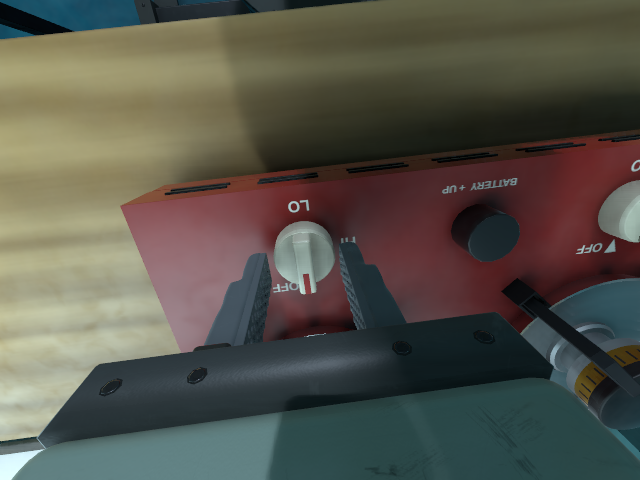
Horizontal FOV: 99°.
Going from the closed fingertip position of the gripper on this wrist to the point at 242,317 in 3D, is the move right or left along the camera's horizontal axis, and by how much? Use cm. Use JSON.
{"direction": "left", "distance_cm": 2.1}

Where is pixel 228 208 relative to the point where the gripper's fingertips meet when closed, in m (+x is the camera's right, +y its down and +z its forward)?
(-0.047, -0.033, 0.005)

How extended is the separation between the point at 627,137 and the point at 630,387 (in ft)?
0.540

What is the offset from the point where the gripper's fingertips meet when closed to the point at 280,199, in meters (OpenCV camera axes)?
(-0.015, -0.038, 0.005)

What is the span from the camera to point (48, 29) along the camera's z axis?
58.7cm

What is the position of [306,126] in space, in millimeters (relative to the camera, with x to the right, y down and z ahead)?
(-11, -90, 217)

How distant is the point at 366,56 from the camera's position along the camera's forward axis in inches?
7.92

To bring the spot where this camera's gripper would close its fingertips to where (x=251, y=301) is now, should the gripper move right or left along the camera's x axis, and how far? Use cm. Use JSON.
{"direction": "left", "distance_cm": 2.0}

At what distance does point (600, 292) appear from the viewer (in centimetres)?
21.2

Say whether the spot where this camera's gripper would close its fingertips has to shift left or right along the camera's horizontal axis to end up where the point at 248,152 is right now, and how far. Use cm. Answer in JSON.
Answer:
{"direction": "left", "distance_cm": 4.9}

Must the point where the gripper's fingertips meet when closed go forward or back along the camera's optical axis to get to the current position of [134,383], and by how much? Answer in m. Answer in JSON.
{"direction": "back", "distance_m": 0.097}

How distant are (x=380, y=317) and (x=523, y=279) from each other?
17.0 centimetres

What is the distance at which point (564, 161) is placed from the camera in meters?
0.171

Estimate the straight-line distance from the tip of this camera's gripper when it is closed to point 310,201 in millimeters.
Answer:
38

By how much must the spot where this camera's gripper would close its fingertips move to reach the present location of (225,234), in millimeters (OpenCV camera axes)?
(-51, -17, 12)

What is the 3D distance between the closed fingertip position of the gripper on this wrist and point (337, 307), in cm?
5.9

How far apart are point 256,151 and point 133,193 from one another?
0.358 ft

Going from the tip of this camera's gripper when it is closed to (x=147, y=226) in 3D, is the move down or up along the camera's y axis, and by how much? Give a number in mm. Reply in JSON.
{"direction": "up", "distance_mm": 22}

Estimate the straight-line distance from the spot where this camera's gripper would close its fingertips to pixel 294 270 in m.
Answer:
0.011

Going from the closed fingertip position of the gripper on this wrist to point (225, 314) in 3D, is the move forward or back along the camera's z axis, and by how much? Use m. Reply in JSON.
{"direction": "back", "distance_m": 0.055}
